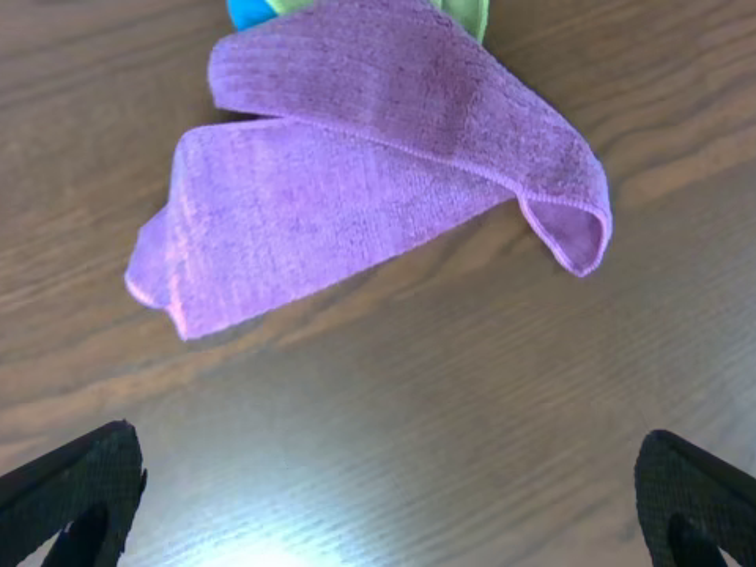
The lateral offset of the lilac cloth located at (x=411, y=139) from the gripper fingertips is 1.3 cm to the right.
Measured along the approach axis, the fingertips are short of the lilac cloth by 21.1 cm.
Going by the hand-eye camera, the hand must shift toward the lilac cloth up.
